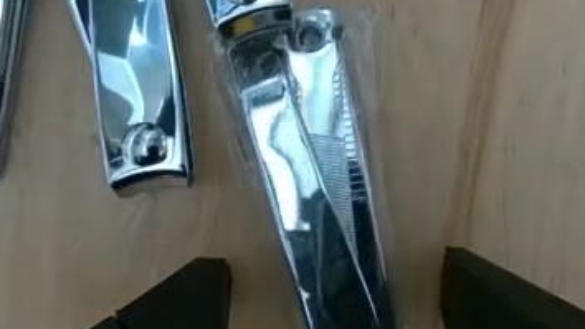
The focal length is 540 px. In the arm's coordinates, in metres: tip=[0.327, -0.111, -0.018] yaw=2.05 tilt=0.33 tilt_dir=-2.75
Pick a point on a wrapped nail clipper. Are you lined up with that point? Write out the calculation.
Wrapped nail clipper: pixel (313, 217)
Going straight down, the gripper lands at: (333, 267)
Gap right in the picture ≈ -0.004 m
Gap up in the picture ≈ 0.011 m
Picture right, in the arm's axes = (cos(yaw), sin(yaw)) = (cos(2.05), sin(2.05)) = (-0.461, 0.887)
Picture up, in the arm's axes = (-sin(yaw), cos(yaw)) = (-0.887, -0.461)
Move = gap right × picture right + gap up × picture up = -0.004 × (-0.461, 0.887) + 0.011 × (-0.887, -0.461) = (-0.008, -0.009) m
New position = tip + move = (0.327, -0.111) + (-0.008, -0.009) = (0.319, -0.120) m
Distance to move = √((-0.008)² + (-0.009)²) = 0.012 m
Lined up (within 0.02 m)? 0.012 < 0.02, so yes
